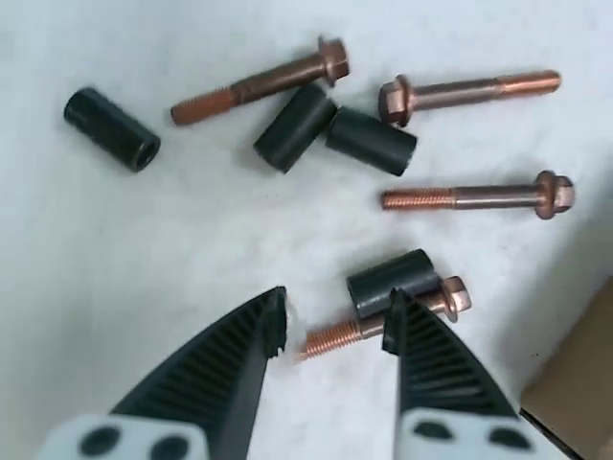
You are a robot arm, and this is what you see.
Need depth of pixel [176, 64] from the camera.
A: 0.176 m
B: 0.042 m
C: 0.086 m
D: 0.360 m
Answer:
A: 0.176 m
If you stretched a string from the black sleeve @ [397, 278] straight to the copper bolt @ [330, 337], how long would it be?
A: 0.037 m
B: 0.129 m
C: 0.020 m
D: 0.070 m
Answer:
A: 0.037 m
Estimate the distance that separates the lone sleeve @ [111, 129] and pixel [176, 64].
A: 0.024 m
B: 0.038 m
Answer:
B: 0.038 m
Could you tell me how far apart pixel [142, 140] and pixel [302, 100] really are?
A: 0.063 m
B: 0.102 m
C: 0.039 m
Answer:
A: 0.063 m
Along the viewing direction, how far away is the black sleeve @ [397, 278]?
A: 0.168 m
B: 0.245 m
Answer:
A: 0.168 m
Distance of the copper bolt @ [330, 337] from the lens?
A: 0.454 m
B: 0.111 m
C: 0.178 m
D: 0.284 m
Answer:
C: 0.178 m
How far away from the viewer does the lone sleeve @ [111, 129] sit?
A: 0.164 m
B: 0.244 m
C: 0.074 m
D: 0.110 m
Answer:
A: 0.164 m
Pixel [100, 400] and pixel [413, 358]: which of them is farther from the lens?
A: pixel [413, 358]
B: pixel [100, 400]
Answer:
B: pixel [100, 400]
